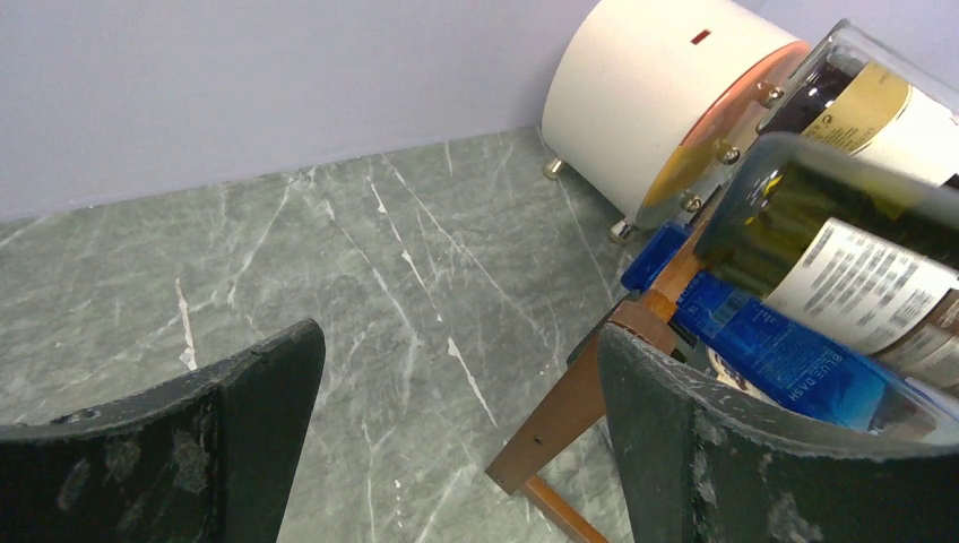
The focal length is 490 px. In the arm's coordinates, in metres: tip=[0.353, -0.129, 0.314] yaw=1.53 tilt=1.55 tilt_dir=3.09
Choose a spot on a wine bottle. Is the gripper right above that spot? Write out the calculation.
Wine bottle: pixel (861, 102)
Where the gripper would land: (393, 527)
Error right in the picture ~ 0.248 m
Error up in the picture ~ 0.195 m
Picture right, in the arm's axes = (cos(yaw), sin(yaw)) = (cos(1.53), sin(1.53)) = (0.041, 0.999)
Picture up, in the arm's axes = (-sin(yaw), cos(yaw)) = (-0.999, 0.041)
Move = error right * picture right + error up * picture up = 0.248 * (0.041, 0.999) + 0.195 * (-0.999, 0.041) = (-0.185, 0.256) m
New position = tip + move = (0.353, -0.129) + (-0.185, 0.256) = (0.168, 0.127) m
Distance to move = sqrt((-0.185)**2 + 0.256**2) = 0.316 m
Lined up (within 0.02 m)? 0.316 >= 0.02, so no
